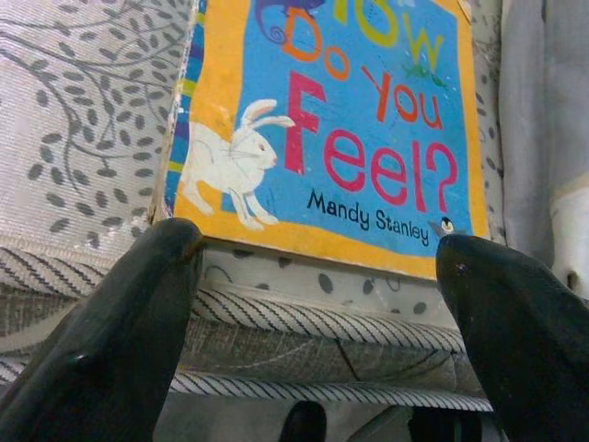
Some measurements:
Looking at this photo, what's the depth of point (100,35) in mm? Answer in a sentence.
From where the picture was taken, point (100,35) is about 120 mm away.
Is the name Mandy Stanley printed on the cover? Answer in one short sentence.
Yes, that name is printed on it.
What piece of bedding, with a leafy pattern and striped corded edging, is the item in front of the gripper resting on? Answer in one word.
Mattress
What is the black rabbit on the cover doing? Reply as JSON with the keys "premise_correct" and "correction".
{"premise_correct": false, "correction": "The rabbit on the cover is white, not black."}
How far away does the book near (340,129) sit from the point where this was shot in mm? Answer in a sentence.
Along the camera's viewing axis, the book near (340,129) is 141 mm out.
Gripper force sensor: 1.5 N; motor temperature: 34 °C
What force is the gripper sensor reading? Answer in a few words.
1.5 N
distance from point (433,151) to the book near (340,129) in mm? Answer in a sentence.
In the real scene, point (433,151) and the book near (340,129) are separated by 54 mm, point to point.
